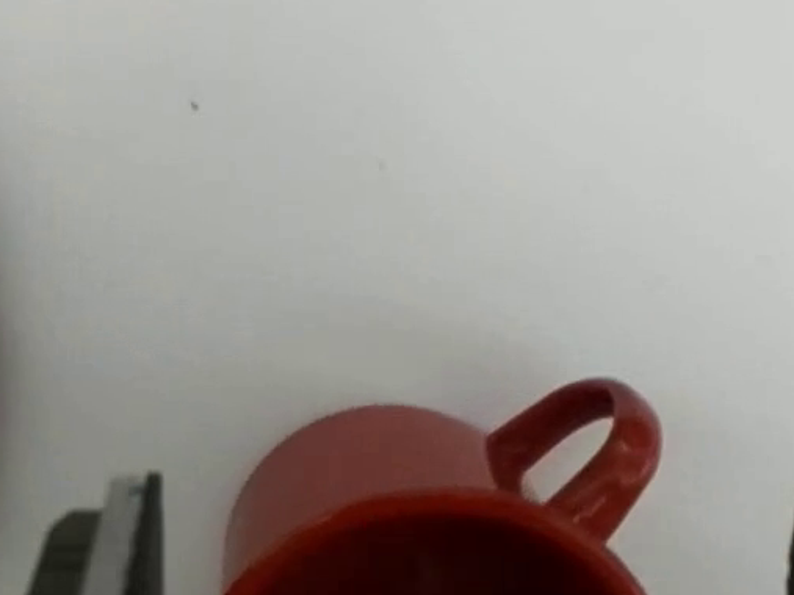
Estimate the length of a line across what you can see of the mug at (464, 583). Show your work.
Actual size ≈ 7.5 cm
Edges: (223, 594), (633, 577)
Size in the image = sqrt((633 - 223)^2 + (594 - 577)^2) = 410 px
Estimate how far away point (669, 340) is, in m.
0.285
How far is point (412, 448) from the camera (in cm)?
24.4
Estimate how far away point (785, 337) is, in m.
0.285
